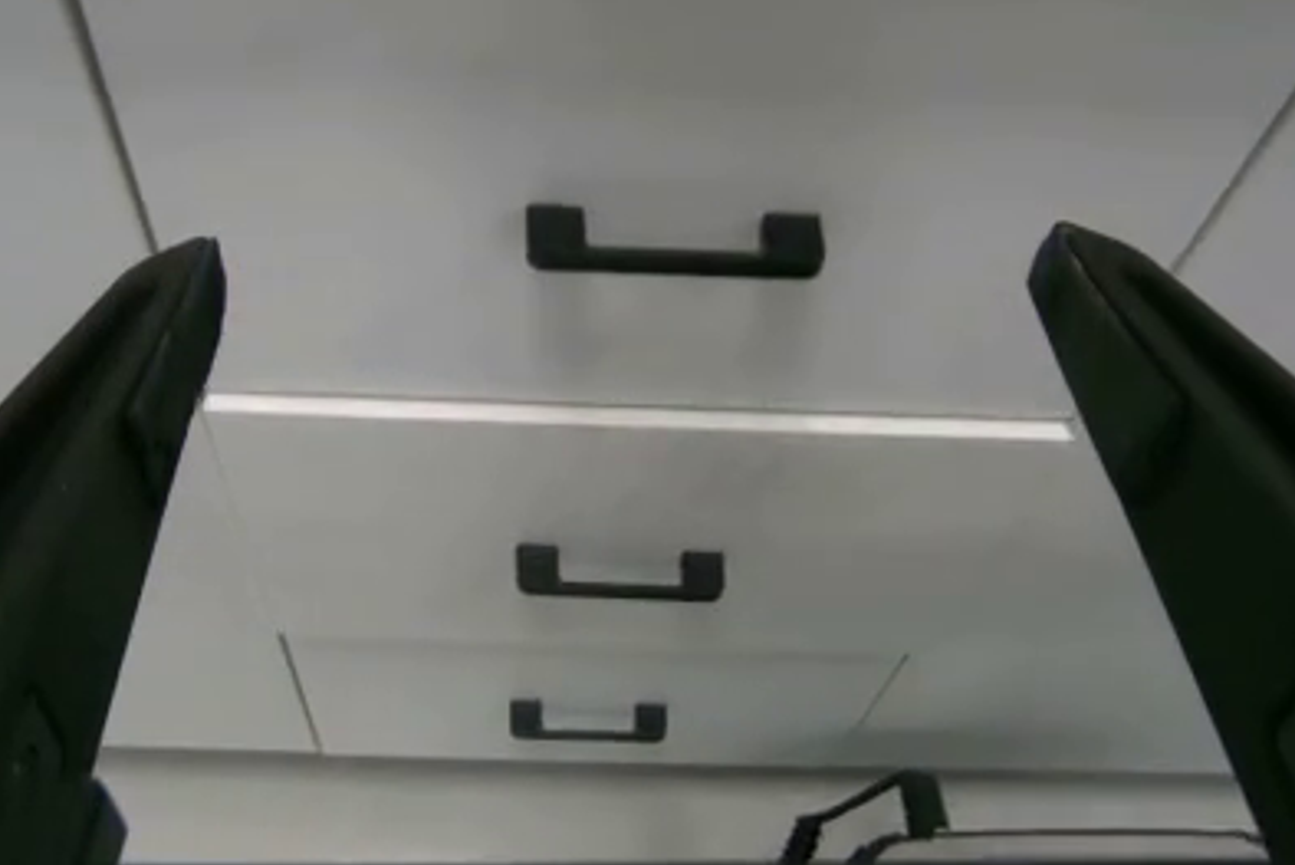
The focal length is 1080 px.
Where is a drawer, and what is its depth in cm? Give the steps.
Location: (382, 90)
Edges: (137, 160), (1211, 200)
Size in the image = √((1211 - 137)² + (200 - 160)²) = 1075 px
Actual size ≈ 35.7 cm
Distance = focal length · actual size / size in the image = 1080 · 35.7 / 1075 = 35.9 cm
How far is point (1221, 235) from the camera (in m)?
0.372
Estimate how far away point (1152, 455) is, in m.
0.105
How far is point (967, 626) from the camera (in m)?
0.602
